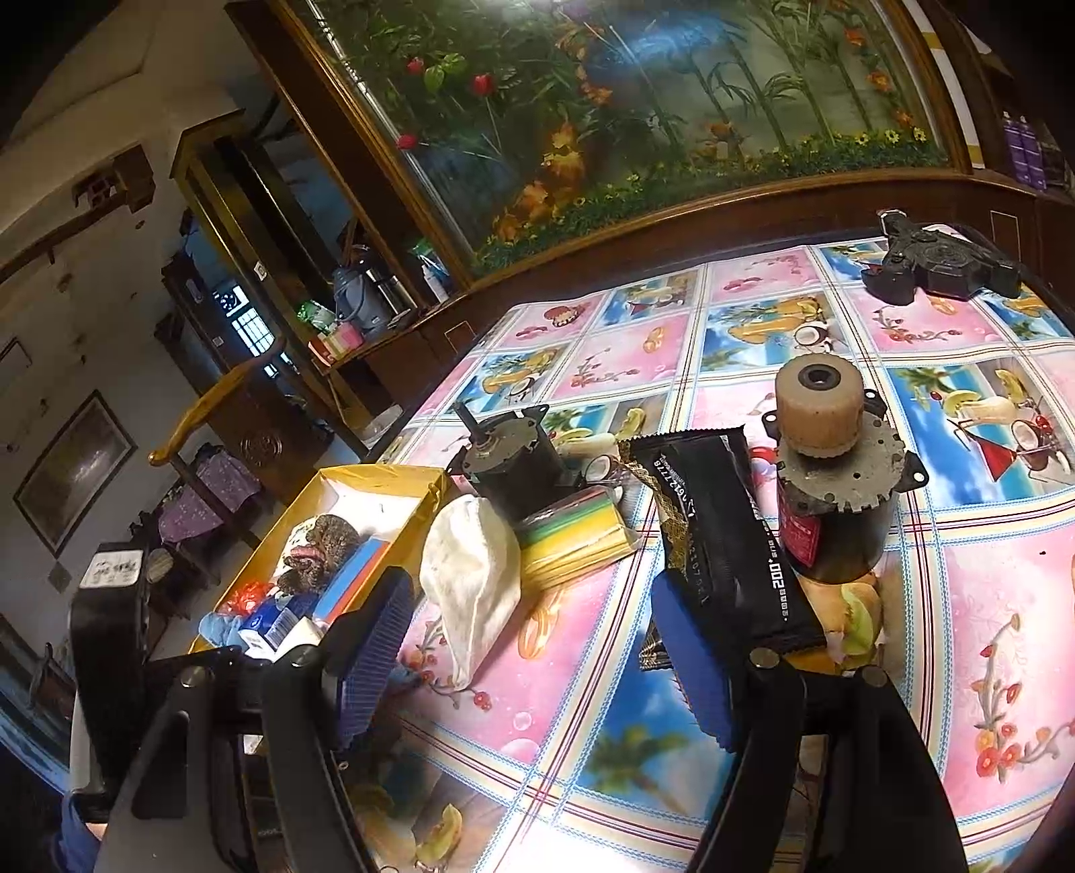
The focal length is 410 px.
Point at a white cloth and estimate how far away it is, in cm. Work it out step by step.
Pixel: (468, 574)
Opposite edges: (432, 601), (519, 573)
Size in the image = √((519 − 432)² + (601 − 573)²) = 91 px
Real size ≈ 4.7 cm
Depth = focal length × real size ÷ size in the image = 410 × 4.7 ÷ 91 = 21.2 cm
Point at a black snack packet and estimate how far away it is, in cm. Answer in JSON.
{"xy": [729, 559], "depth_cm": 14.7}
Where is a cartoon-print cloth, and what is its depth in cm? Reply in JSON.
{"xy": [580, 759], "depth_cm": 14.3}
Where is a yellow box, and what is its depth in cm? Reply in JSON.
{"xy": [390, 501], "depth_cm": 38.9}
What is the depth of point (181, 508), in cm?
253.0
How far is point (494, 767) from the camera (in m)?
0.155
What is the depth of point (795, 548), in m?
0.147
